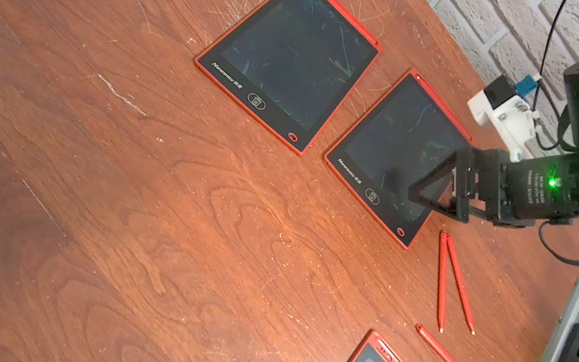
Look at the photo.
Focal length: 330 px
Input: Along the viewing direction, how far away is the surface at (476,297)? Give it in metres.
Output: 0.377
Input: Check whether the surface at (326,65) lies at a greater depth than the surface at (355,305).
Output: yes
Input: Along the viewing direction, how far away is the surface at (97,287)? Give it in metres.
Output: 0.279
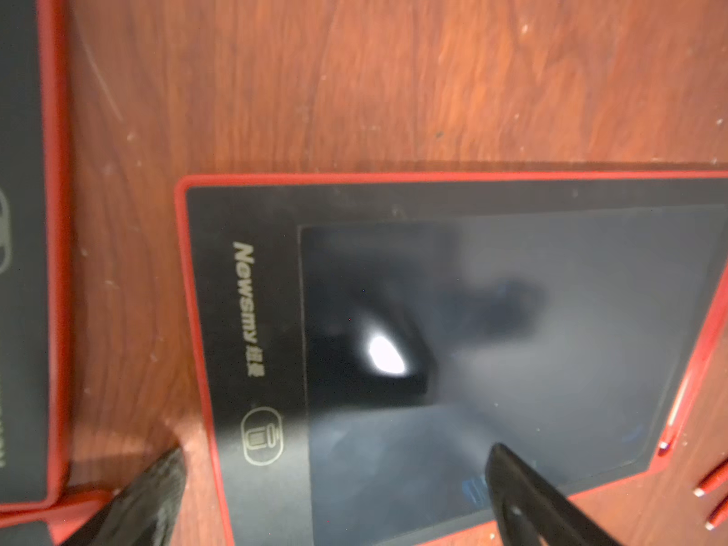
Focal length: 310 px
Input: Along the viewing direction, how far away is the surface at (471,258)? Give it in metres.
Output: 0.099
Input: Check whether the surface at (127,264) lies at a greater depth than the surface at (482,355).
Output: no
Input: Along the viewing direction, how far away is the surface at (199,297)? Give it in metres.
Output: 0.075
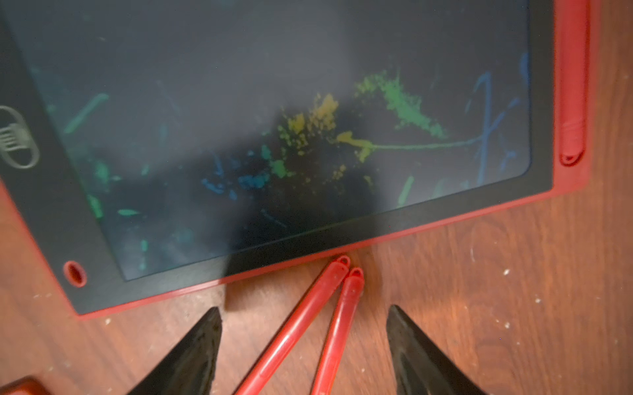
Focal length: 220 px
Input: Along the viewing direction, how far away is the surface at (232,70)? Give it in metres.
Output: 0.077
Input: Along the viewing direction, how far away is the surface at (536,106)? Give it in metres.
Output: 0.085
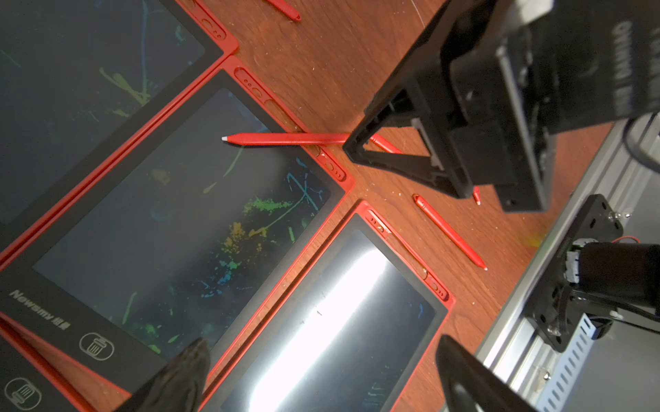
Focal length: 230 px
Input: Along the viewing direction, how far away is the surface at (453,347)? Give it in metres.
Output: 0.083
Input: Along the viewing direction, how far away is the surface at (149,271)? Give it in metres.
Output: 0.164
